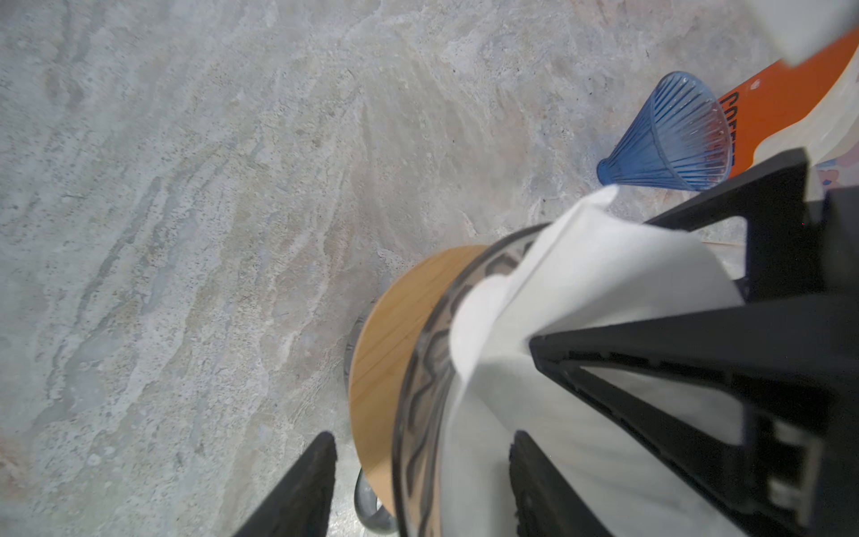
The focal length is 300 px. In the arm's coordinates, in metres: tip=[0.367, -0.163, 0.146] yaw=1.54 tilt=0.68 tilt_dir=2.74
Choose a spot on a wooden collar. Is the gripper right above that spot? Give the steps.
Wooden collar: at (380, 362)
Going straight down, the gripper lands at: (401, 422)
Error right in the picture ≈ -0.009 m
Error up in the picture ≈ 0.022 m
Picture right, in the arm's axes = (cos(yaw), sin(yaw)) = (cos(1.54), sin(1.54)) = (0.031, 1.000)
Picture up, in the arm's axes = (-sin(yaw), cos(yaw)) = (-1.000, 0.031)
Move = error right × picture right + error up × picture up = -0.009 × (0.031, 1.000) + 0.022 × (-1.000, 0.031) = (-0.022, -0.008) m
Target = tip + move = (0.367, -0.163) + (-0.022, -0.008) = (0.345, -0.171) m
Length of the move = √((-0.022)² + (-0.008)²) = 0.023 m
Lined up (within 0.02 m)? 0.023 ≥ 0.02, so no
